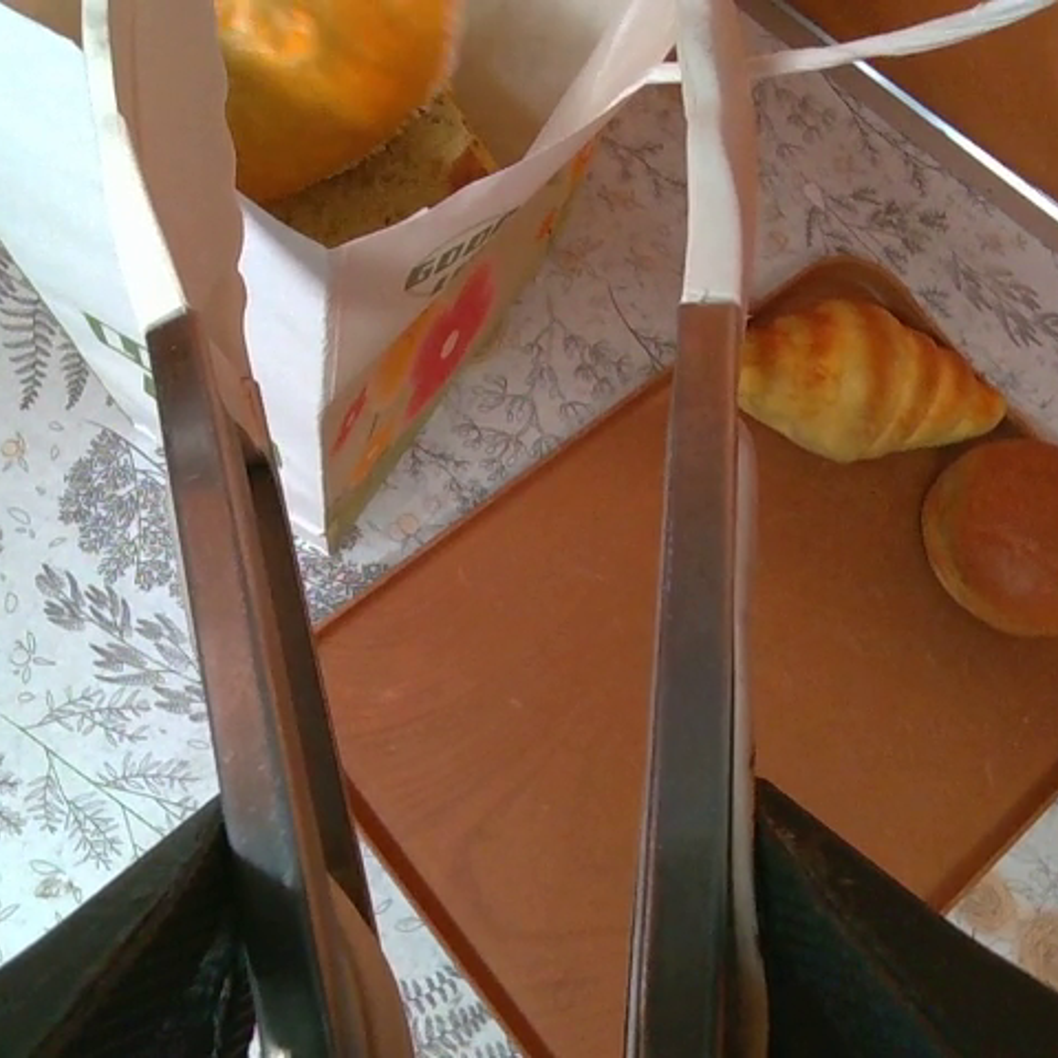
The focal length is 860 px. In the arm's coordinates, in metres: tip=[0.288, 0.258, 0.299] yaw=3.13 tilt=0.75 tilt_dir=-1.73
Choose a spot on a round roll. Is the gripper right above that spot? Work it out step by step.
Round roll: at (1028, 532)
Going straight down, the gripper lands at: (397, 786)
Error right in the image ≈ 0.280 m
Error up in the image ≈ 0.105 m
Image right, in the arm's axes = (cos(yaw), sin(yaw)) = (cos(3.13), sin(3.13)) = (-1.000, 0.012)
Image up, in the arm's axes = (-sin(yaw), cos(yaw)) = (-0.012, -1.000)
Move = error right × image right + error up × image up = 0.280 × (-1.000, 0.012) + 0.105 × (-0.012, -1.000) = (-0.281, -0.102) m
Goal = tip + move = (0.288, 0.258) + (-0.281, -0.102) = (0.007, 0.156) m
Distance to move = √((-0.281)² + (-0.102)²) = 0.299 m
Lined up (within 0.02 m)? 0.299 ≥ 0.02, so no
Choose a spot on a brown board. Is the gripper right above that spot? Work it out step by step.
Brown board: at (602, 706)
Going straight down, the gripper lands at: (397, 786)
Error right in the image ≈ 0.092 m
Error up in the image ≈ 0.034 m
Image right, in the arm's axes = (cos(yaw), sin(yaw)) = (cos(3.13), sin(3.13)) = (-1.000, 0.012)
Image up, in the arm's axes = (-sin(yaw), cos(yaw)) = (-0.012, -1.000)
Move = error right × image right + error up × image up = 0.092 × (-1.000, 0.012) + 0.034 × (-0.012, -1.000) = (-0.092, -0.033) m
Goal = tip + move = (0.288, 0.258) + (-0.092, -0.033) = (0.196, 0.225) m
Distance to move = √((-0.092)² + (-0.033)²) = 0.098 m
Lined up (within 0.02 m)? 0.098 ≥ 0.02, so no
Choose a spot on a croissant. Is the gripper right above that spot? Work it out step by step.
Croissant: at (867, 375)
Going straight down, the gripper lands at: (397, 786)
Error right in the image ≈ 0.209 m
Error up in the image ≈ 0.176 m
Image right, in the arm's axes = (cos(yaw), sin(yaw)) = (cos(3.13), sin(3.13)) = (-1.000, 0.012)
Image up, in the arm's axes = (-sin(yaw), cos(yaw)) = (-0.012, -1.000)
Move = error right × image right + error up × image up = 0.209 × (-1.000, 0.012) + 0.176 × (-0.012, -1.000) = (-0.211, -0.173) m
Goal = tip + move = (0.288, 0.258) + (-0.211, -0.173) = (0.077, 0.085) m
Distance to move = √((-0.211)² + (-0.173)²) = 0.273 m
Lined up (within 0.02 m)? 0.273 ≥ 0.02, so no
